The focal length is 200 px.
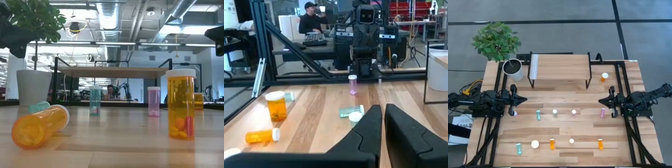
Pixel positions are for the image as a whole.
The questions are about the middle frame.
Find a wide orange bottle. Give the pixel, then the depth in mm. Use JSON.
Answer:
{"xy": [276, 105], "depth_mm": 520}

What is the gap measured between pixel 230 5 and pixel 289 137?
4.557 metres

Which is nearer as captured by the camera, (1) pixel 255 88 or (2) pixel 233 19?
(1) pixel 255 88

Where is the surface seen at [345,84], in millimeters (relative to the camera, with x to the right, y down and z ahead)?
(38, 0, 764)

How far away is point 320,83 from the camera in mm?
790

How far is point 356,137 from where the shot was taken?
6.8 centimetres

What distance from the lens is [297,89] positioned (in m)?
0.749

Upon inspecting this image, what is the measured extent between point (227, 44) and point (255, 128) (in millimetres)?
571

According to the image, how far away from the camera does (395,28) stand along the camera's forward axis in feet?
1.856

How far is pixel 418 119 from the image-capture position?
47.5cm

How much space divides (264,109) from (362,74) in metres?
0.355

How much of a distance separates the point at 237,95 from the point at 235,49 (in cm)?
29.8

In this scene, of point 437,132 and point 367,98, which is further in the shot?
point 367,98

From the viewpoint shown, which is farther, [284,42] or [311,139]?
[284,42]

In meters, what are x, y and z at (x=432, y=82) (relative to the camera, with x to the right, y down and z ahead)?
(0.323, -0.004, 0.634)

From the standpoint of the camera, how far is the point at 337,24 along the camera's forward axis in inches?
22.21

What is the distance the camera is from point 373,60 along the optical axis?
0.831 m

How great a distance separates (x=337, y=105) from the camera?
594 millimetres
